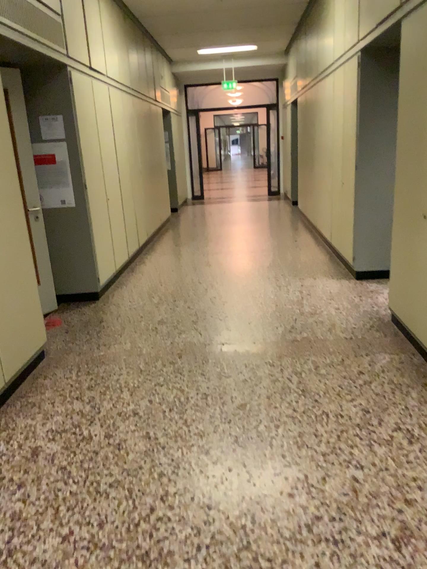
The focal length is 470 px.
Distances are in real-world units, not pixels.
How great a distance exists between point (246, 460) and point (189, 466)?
0.28m

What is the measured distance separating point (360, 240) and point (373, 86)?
4.68ft

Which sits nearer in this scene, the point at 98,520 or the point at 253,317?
the point at 98,520

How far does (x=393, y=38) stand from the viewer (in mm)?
3750

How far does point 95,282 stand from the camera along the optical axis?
475 centimetres

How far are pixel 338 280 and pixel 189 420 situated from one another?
9.37ft

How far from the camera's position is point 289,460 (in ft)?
7.43

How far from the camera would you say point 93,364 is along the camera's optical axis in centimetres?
339

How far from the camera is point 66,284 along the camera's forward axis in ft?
15.4

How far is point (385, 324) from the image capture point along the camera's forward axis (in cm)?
379

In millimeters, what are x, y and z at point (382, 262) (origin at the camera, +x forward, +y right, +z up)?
(4766, 1719, 162)

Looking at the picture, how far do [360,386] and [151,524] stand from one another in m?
1.53

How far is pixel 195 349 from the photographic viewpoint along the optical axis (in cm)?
358

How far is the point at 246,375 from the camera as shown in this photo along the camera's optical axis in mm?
3117

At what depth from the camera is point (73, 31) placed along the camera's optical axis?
13.9 feet

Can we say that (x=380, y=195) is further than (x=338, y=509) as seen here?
Yes

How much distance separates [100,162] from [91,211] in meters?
0.60

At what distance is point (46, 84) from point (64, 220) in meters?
1.22

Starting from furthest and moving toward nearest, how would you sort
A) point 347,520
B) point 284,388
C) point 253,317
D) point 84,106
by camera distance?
point 84,106, point 253,317, point 284,388, point 347,520

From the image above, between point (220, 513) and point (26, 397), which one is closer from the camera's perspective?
point (220, 513)

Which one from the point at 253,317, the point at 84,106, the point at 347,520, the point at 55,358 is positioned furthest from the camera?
the point at 84,106

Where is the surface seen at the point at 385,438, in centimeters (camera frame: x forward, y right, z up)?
(236, 86, -80)

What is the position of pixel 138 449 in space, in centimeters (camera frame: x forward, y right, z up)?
(241, -38, -87)
